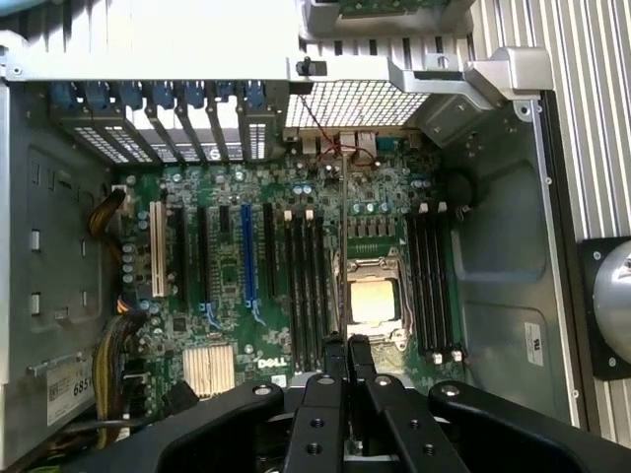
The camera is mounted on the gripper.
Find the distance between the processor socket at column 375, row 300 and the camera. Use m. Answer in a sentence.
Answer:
I'd say 0.378 m.
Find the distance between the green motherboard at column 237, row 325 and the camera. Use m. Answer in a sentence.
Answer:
I'd say 0.365 m.
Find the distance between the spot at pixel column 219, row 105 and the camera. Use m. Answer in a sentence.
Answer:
I'd say 0.274 m.
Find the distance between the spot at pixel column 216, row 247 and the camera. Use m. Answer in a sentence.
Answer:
I'd say 0.370 m.
